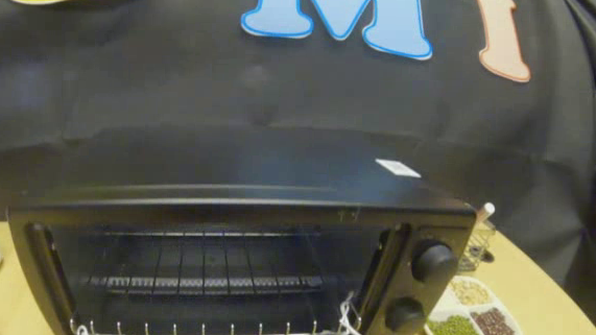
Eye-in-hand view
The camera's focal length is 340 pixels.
is the camera less than 10 inches away from the point at (201, 81)
no

how far away is the point at (150, 204) from the camera in this shot
7.1 inches

Work out how far the point at (201, 81) is from the point at (278, 69).
4.7 inches

What distance separates the point at (278, 69) from the camera?
20.2 inches

Which one is farther, camera-wise: the point at (50, 130) or the point at (142, 221)?
the point at (50, 130)

